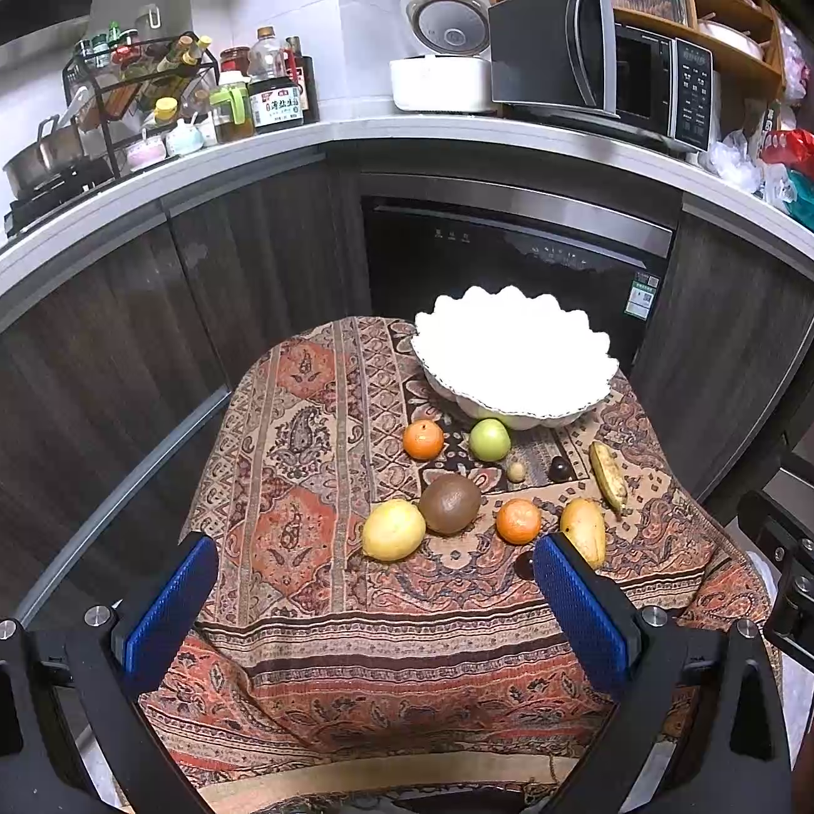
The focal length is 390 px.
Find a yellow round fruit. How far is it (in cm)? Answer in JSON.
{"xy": [396, 526], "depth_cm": 33.7}
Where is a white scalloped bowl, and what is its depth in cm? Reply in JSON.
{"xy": [479, 345], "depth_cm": 56.6}
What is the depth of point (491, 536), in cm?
37.0
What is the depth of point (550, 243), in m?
0.559
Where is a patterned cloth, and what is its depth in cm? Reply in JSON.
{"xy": [319, 654], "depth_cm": 29.9}
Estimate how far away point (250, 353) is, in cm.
68.1
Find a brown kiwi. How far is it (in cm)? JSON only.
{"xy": [451, 501], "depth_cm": 35.6}
